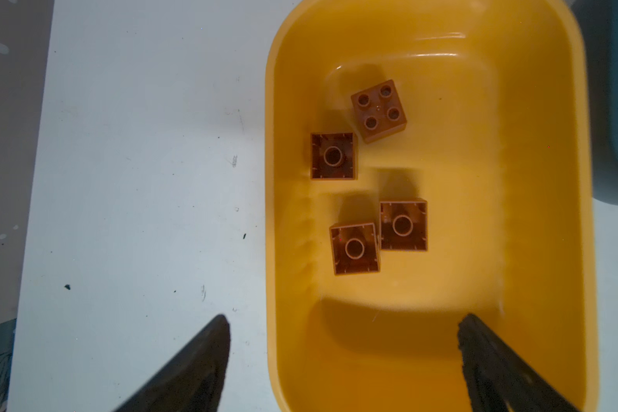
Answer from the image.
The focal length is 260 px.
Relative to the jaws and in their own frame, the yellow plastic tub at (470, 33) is 8.7 cm to the right, 9.0 cm up and 13.3 cm forward.
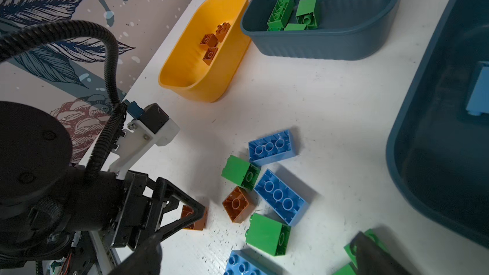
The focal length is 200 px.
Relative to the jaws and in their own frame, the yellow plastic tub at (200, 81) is 9.8 cm to the left, 0.9 cm up and 28.2 cm forward.
